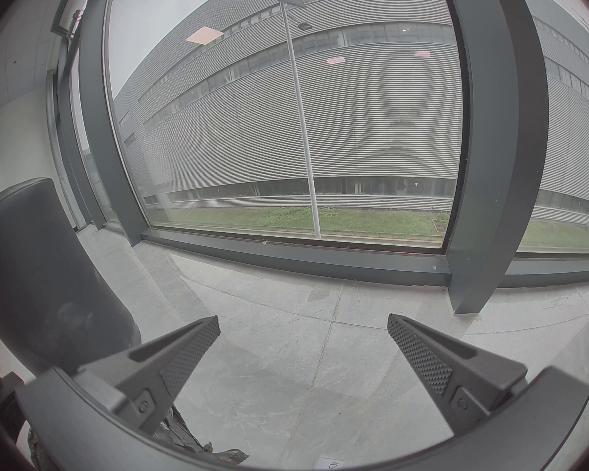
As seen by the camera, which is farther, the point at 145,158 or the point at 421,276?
the point at 145,158

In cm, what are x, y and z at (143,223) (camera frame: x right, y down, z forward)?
(-77.9, -5.7, 75.7)

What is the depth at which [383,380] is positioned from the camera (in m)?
0.195

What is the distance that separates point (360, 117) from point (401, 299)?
348mm

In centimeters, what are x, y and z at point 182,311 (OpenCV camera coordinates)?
(-27.1, 18.6, 37.7)

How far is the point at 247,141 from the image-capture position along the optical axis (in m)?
0.401

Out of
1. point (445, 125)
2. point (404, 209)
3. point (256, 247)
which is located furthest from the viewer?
point (256, 247)

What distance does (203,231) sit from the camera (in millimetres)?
627

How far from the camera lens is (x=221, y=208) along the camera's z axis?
55.0cm

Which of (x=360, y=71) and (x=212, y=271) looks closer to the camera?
(x=360, y=71)

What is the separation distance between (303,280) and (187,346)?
33.9 centimetres

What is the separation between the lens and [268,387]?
0.223 meters

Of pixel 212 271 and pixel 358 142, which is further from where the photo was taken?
pixel 212 271

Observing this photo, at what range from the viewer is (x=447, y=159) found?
254 millimetres

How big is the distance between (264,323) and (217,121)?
1.615ft

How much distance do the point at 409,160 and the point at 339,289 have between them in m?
0.289

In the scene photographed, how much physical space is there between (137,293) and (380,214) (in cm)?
73.8

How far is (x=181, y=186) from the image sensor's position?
1.872 ft

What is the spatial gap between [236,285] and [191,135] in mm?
453

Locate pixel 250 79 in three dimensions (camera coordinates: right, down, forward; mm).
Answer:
(-100, -345, 311)

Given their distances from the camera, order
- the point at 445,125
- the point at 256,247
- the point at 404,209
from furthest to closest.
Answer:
1. the point at 256,247
2. the point at 404,209
3. the point at 445,125

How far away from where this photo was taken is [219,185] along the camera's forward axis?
0.506m

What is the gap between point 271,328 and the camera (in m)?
0.309
